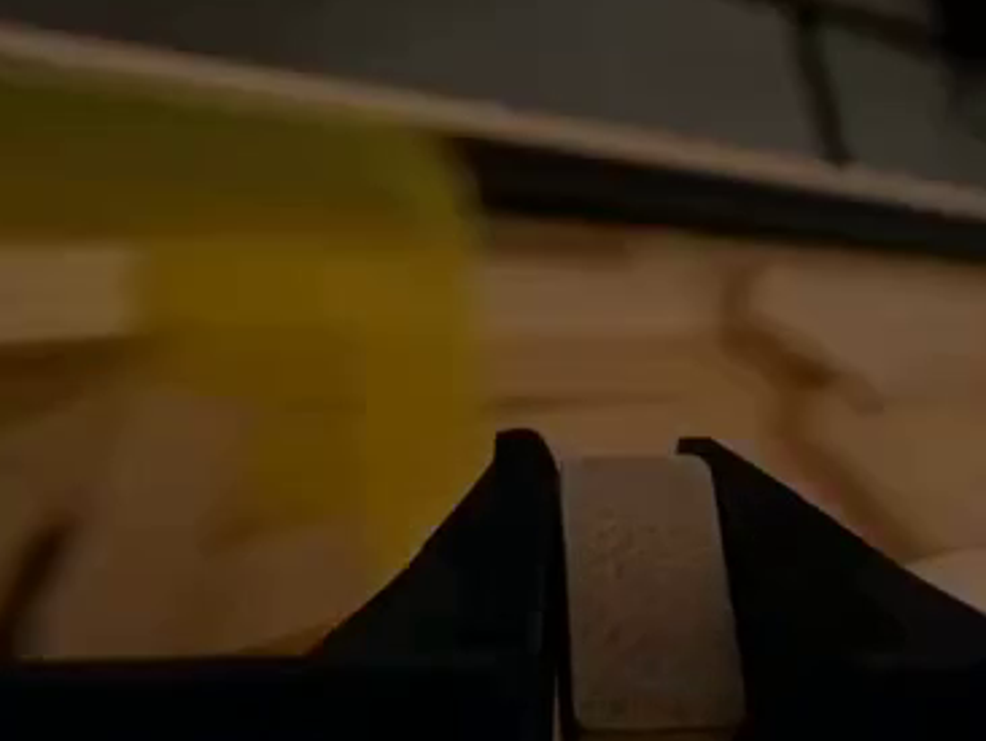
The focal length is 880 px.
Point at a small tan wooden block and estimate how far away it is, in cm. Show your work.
Position in the image: (655, 661)
Edge pixels: (644, 459), (659, 728)
Size in pixels = sqrt((659 - 644)**2 + (728 - 459)**2) = 269 px
Physical size ~ 2.5 cm
Distance = focal length * physical size / size in pixels = 880 * 2.5 / 269 = 8.2 cm
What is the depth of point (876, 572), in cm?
7.0
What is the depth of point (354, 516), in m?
0.232
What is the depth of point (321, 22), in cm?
130.9
